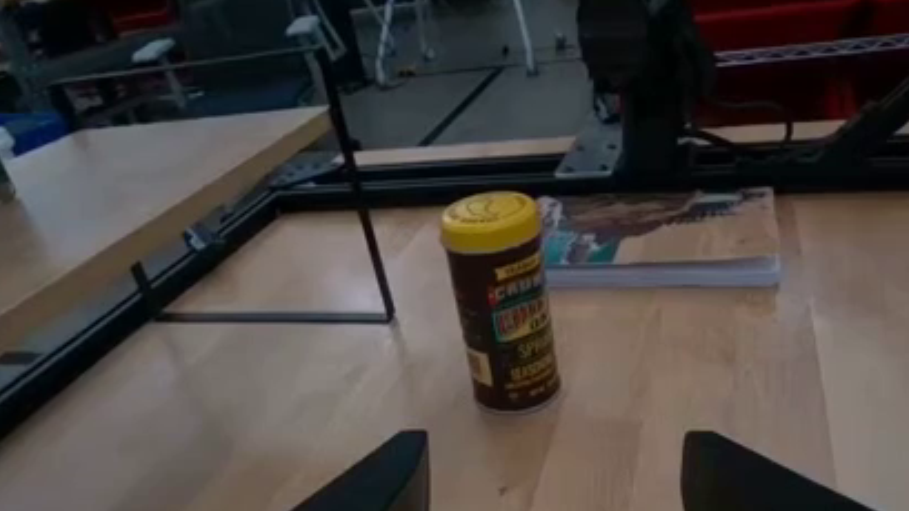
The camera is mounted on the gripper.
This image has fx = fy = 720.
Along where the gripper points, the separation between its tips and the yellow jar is two hundred forty-four millimetres.
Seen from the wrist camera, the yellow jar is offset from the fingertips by five millimetres left.
